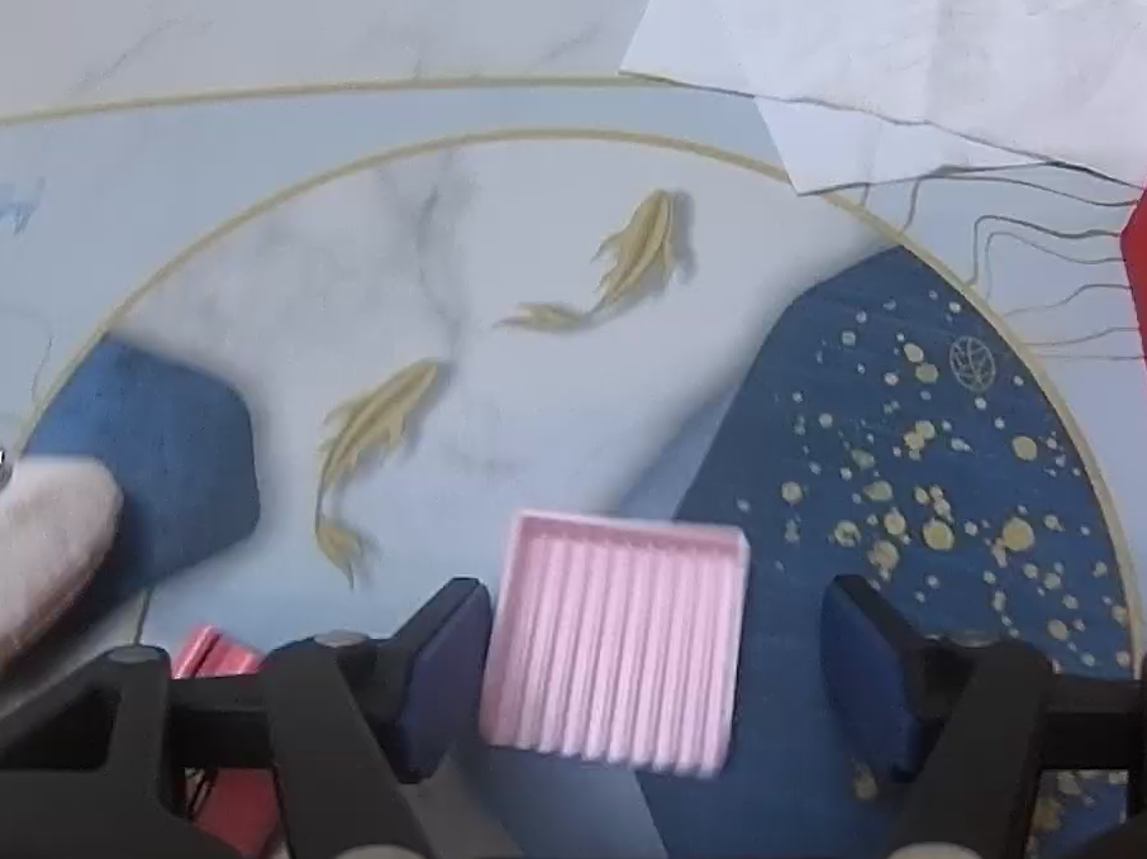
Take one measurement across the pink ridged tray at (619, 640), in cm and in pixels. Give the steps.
Real span ≈ 4.3 cm
Edges: (601, 763), (626, 520)
Span in pixels = √((626 - 601)² + (763 - 520)²) = 244 px
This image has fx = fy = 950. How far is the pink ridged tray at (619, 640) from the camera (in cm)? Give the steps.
Distance = focal length × real span / span in pixels = 950 × 4.3 / 244 = 16.7 cm
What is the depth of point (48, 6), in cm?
28.0
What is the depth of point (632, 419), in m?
0.190
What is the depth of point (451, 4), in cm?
26.3
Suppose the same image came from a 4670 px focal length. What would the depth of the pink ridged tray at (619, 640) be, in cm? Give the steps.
Distance = focal length × real span / span in pixels = 4670 × 4.3 / 244 = 82.3 cm
